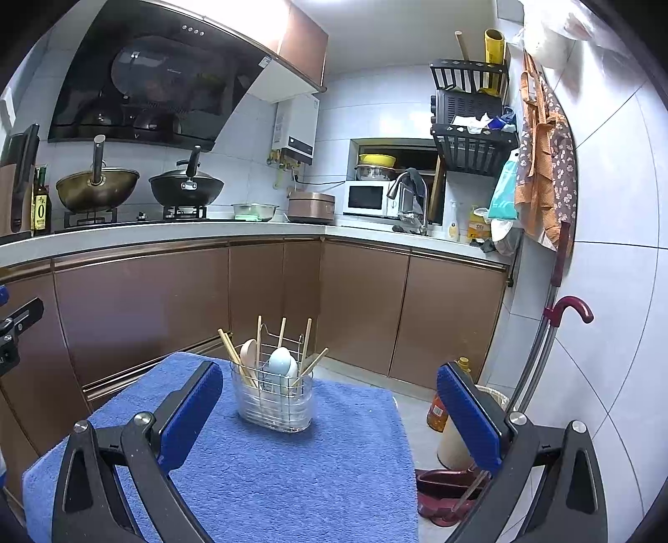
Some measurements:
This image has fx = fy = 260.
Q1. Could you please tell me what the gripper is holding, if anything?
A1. The gripper doesn't appear to be holding anything.

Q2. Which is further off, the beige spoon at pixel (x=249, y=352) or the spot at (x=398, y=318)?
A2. spot at (x=398, y=318)

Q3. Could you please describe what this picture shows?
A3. A gripper's two open jaws reach into a kitchen, where a wire basket of utensils stands on a blue towel in front of brown cabinets and a stove with two pans.

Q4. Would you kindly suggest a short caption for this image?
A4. A utensil basket on a blue surface in a tiled kitchen.

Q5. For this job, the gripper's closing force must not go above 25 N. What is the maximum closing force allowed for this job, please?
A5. 25 N

